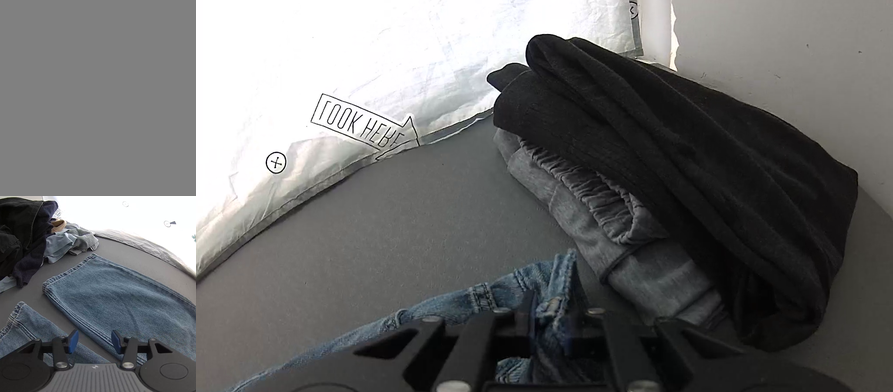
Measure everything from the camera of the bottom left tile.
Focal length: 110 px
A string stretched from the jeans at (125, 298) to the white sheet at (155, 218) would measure 0.364 m.
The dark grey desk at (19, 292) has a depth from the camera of 0.261 m.
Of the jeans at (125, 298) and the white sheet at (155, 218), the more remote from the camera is the white sheet.
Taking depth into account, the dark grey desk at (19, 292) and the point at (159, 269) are 0.441 m apart.
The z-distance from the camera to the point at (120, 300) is 0.243 m.
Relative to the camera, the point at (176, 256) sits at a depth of 0.368 m.
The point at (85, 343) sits 0.178 m from the camera.
